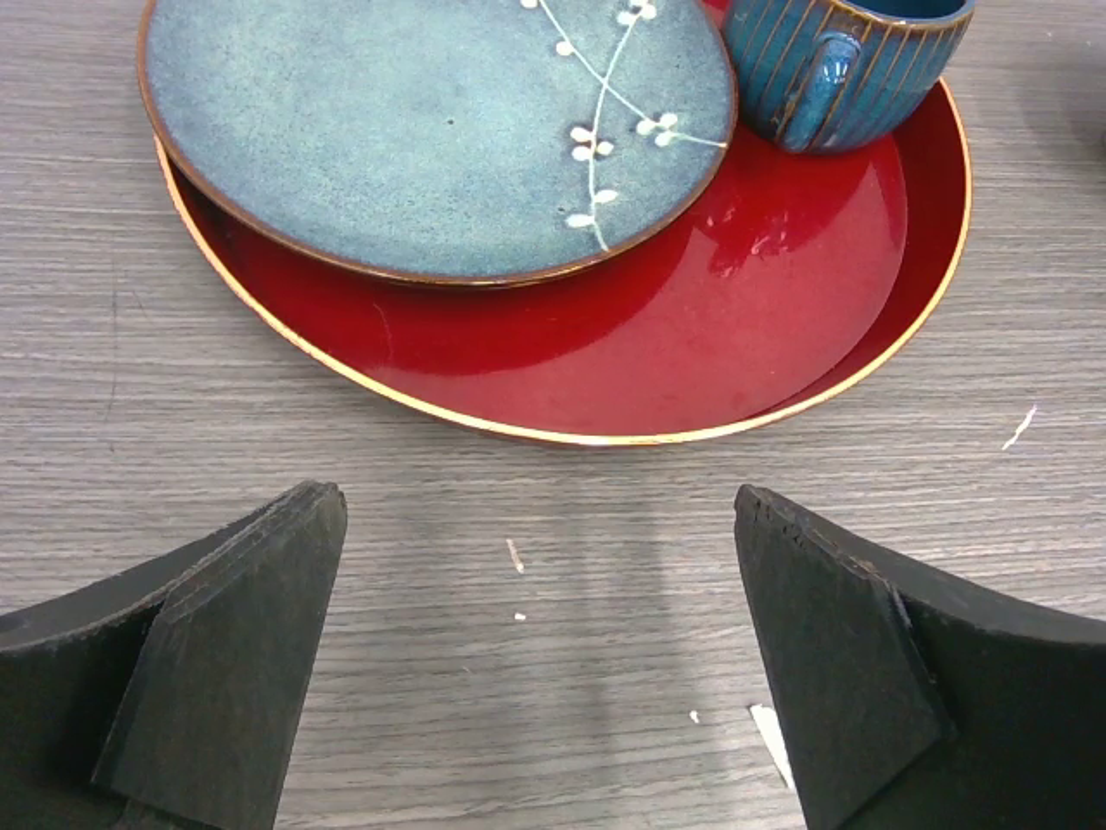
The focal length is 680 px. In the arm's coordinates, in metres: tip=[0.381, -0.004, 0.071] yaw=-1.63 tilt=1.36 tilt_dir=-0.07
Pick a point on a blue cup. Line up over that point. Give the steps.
Blue cup: pixel (835, 73)
Where the gripper would land: (524, 570)
Error right in the picture ~ 0.096 m
Error up in the picture ~ 0.149 m
Picture right, in the arm's axes = (cos(yaw), sin(yaw)) = (cos(-1.63), sin(-1.63)) = (-0.059, -0.998)
Picture up, in the arm's axes = (-sin(yaw), cos(yaw)) = (0.998, -0.059)
Move = error right * picture right + error up * picture up = 0.096 * (-0.059, -0.998) + 0.149 * (0.998, -0.059) = (0.143, -0.105) m
New position = tip + move = (0.381, -0.004) + (0.143, -0.105) = (0.524, -0.109) m
Distance to move = sqrt(0.143**2 + (-0.105)**2) = 0.177 m
Already lined up (within 0.02 m)? 0.177 >= 0.02, so no
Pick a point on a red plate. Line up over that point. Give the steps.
Red plate: pixel (797, 277)
Where the gripper would land: (524, 570)
Error right in the picture ~ 0.100 m
Error up in the picture ~ 0.110 m
Picture right, in the arm's axes = (cos(yaw), sin(yaw)) = (cos(-1.63), sin(-1.63)) = (-0.059, -0.998)
Picture up, in the arm's axes = (-sin(yaw), cos(yaw)) = (0.998, -0.059)
Move = error right * picture right + error up * picture up = 0.100 * (-0.059, -0.998) + 0.110 * (0.998, -0.059) = (0.104, -0.106) m
New position = tip + move = (0.381, -0.004) + (0.104, -0.106) = (0.485, -0.110) m
Distance to move = sqrt(0.104**2 + (-0.106)**2) = 0.148 m
Already lined up (within 0.02 m)? 0.148 >= 0.02, so no
